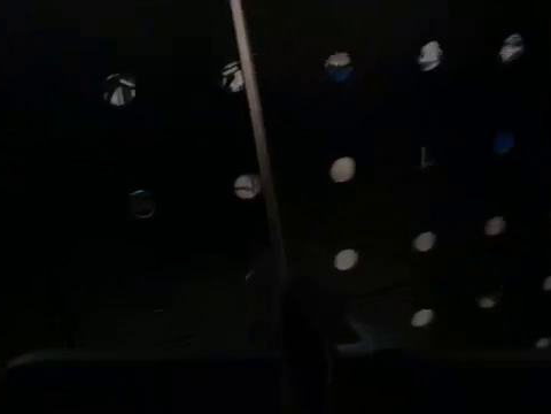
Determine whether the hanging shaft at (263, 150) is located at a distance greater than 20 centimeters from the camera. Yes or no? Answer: No.
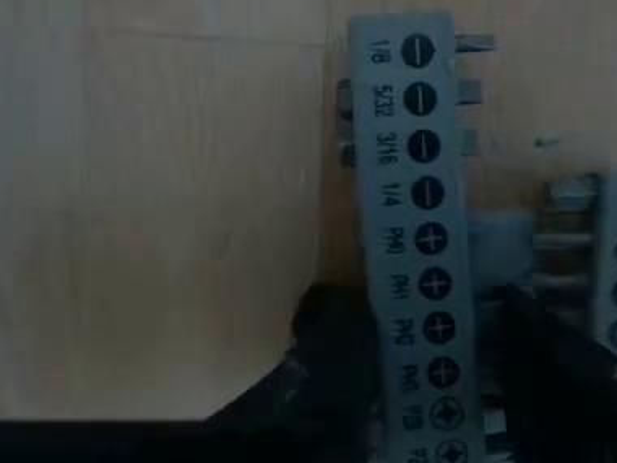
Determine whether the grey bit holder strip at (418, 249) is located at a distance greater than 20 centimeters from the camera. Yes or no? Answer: No.
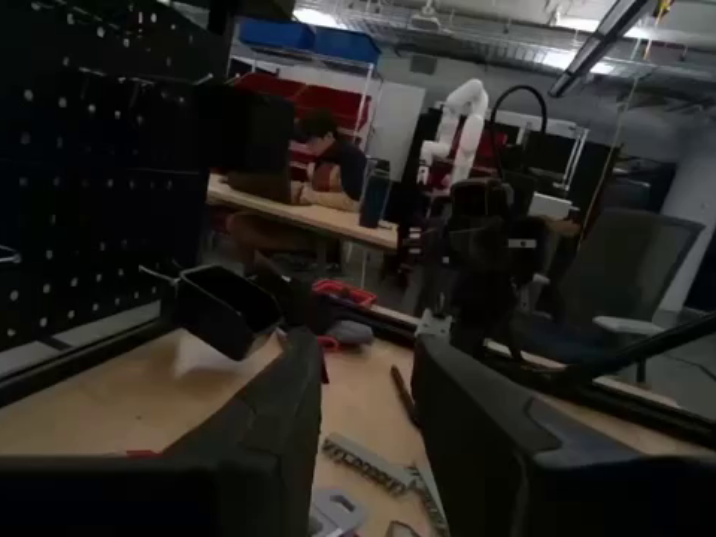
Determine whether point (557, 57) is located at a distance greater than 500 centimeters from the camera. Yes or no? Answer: No.
